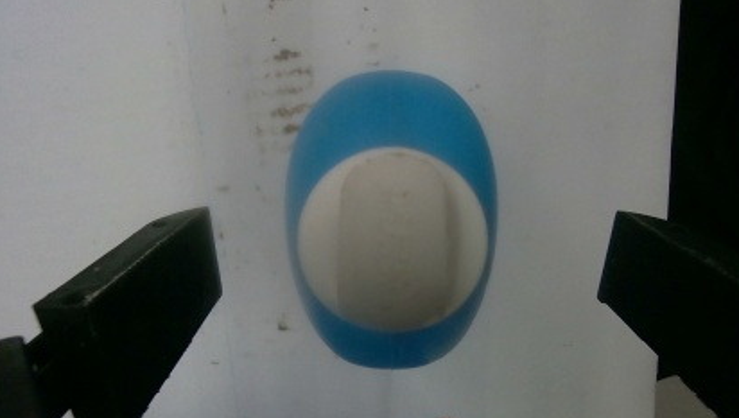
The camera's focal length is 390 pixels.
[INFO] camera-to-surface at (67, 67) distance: 25 cm
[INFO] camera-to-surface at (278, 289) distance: 27 cm
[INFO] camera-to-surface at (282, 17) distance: 24 cm
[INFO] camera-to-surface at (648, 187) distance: 25 cm
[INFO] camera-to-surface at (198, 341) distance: 27 cm
